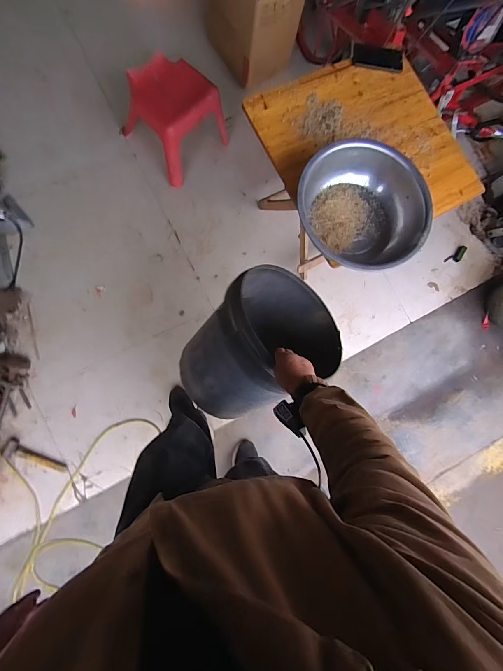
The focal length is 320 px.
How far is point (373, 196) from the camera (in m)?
0.792
